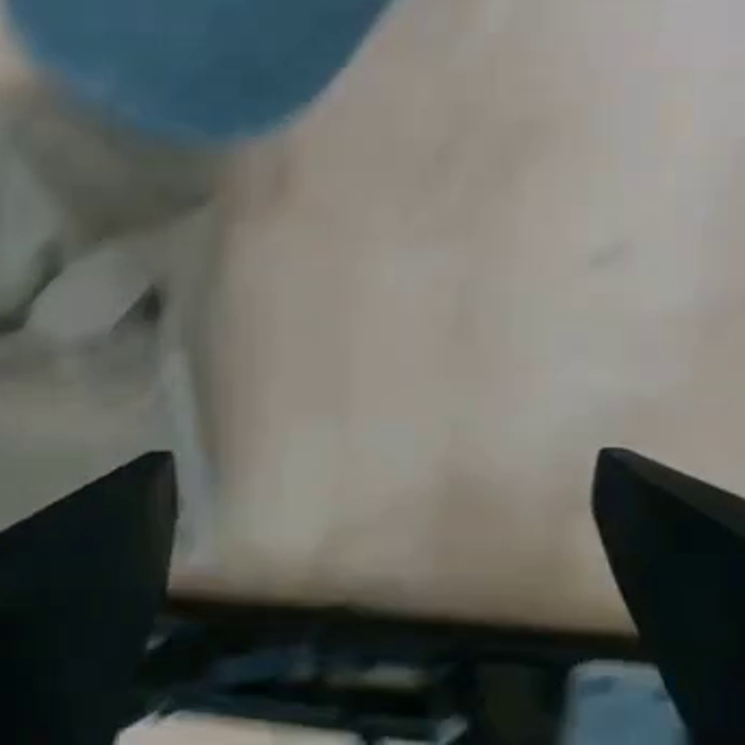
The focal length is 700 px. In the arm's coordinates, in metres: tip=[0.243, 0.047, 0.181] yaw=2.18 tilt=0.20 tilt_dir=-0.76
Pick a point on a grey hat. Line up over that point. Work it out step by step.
Grey hat: at (196, 48)
Spot straight below the gripper: (434, 224)
Offset right in the image ≈ -0.080 m
Offset up in the image ≈ 0.065 m
Image right, in the arm's axes = (cos(yaw), sin(yaw)) = (cos(2.18), sin(2.18)) = (-0.572, 0.820)
Image up, in the arm's axes = (-sin(yaw), cos(yaw)) = (-0.820, -0.572)
Move = offset right × image right + offset up × image up = -0.080 × (-0.572, 0.820) + 0.065 × (-0.820, -0.572) = (-0.008, -0.103) m
Target = tip + move = (0.243, 0.047) + (-0.008, -0.103) = (0.235, -0.056) m
Distance to move = √((-0.008)² + (-0.103)²) = 0.103 m
Lined up already (within 0.02 m)? 0.103 ≥ 0.02, so no
